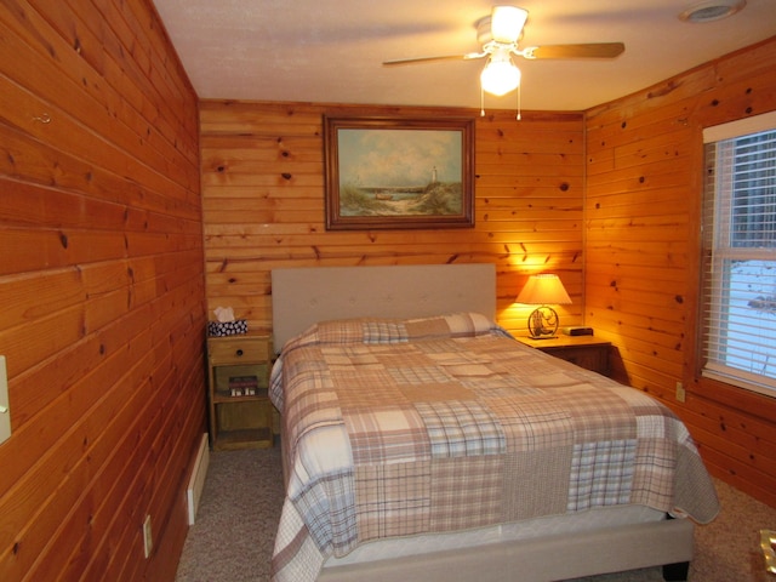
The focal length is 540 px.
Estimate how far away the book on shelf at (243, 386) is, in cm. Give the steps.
Opposite edges: (228, 386), (257, 386)
True size ≈ 19.9 cm
Apparent size = 257 - 228 = 29 px
Depth = focal length × true size / apparent size = 540 × 19.9 / 29 = 370.6 cm
